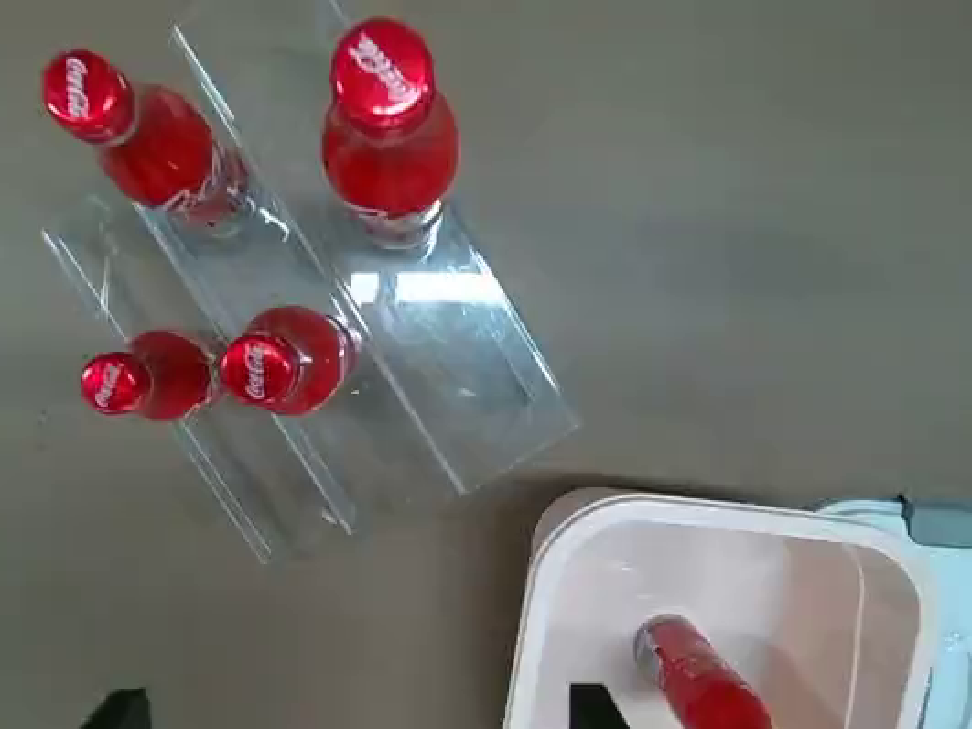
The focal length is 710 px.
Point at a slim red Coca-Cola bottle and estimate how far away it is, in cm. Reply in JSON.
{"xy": [156, 145], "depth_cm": 29.2}
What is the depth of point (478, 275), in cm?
50.9
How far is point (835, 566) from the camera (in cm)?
47.2
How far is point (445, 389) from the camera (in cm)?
52.5
